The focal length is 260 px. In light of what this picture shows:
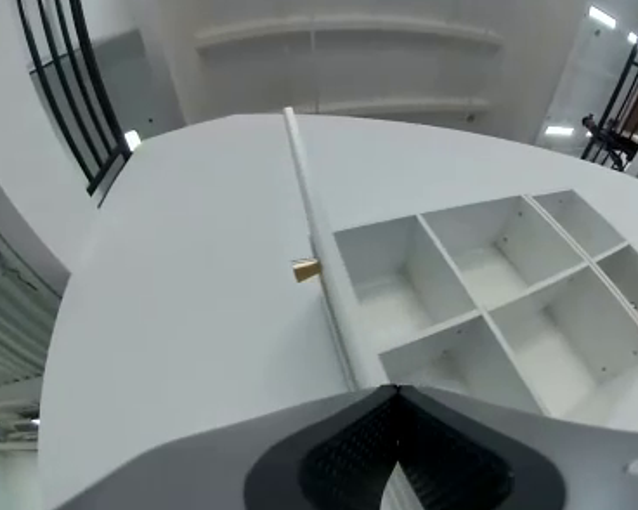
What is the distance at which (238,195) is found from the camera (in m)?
1.143

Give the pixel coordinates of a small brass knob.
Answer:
[305, 271]

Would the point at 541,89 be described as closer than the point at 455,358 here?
No

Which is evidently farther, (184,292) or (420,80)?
(420,80)

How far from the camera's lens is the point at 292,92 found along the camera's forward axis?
3686 mm

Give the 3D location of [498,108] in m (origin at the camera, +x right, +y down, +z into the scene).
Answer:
(3.172, -2.858, 3.757)

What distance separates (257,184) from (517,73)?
4.943 metres

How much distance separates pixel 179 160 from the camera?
1.478m

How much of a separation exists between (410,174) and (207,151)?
115.1 centimetres

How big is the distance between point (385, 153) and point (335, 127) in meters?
0.445

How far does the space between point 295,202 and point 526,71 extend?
4.945 meters

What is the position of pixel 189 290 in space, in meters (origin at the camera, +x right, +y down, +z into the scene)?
(-0.417, 0.109, 0.838)

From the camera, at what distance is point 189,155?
1.502m

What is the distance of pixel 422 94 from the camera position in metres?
3.775

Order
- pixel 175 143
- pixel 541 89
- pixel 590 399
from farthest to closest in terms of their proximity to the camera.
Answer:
pixel 541 89
pixel 175 143
pixel 590 399

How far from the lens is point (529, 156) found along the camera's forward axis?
124.8 centimetres

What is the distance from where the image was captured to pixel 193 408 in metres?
0.600

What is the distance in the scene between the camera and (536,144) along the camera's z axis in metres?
3.809
